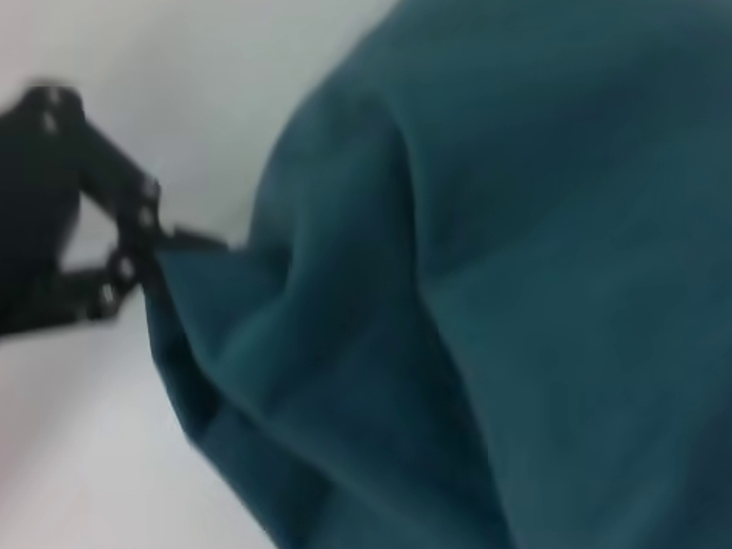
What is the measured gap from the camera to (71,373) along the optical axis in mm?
392

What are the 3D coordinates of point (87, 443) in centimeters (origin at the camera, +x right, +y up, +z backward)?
(-11.0, -6.7, -37.9)

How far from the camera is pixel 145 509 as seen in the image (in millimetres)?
359

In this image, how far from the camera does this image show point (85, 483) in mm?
373

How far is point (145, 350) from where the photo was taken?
1.250 ft

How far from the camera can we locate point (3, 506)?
38.7cm

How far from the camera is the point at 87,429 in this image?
38.1 centimetres

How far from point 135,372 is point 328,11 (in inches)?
6.56

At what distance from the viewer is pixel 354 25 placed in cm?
37.9

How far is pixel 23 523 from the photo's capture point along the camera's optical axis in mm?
380

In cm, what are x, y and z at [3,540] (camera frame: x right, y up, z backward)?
(-14.3, -10.6, -38.1)

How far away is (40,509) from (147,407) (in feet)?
0.194

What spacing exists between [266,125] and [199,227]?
50mm

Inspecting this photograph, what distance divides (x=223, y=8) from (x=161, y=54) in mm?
35

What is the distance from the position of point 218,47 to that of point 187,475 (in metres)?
0.180

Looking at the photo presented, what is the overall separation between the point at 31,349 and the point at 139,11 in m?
0.158

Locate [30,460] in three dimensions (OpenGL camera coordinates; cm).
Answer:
(-13.6, -7.5, -38.9)

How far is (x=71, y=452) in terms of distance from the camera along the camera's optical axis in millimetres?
381
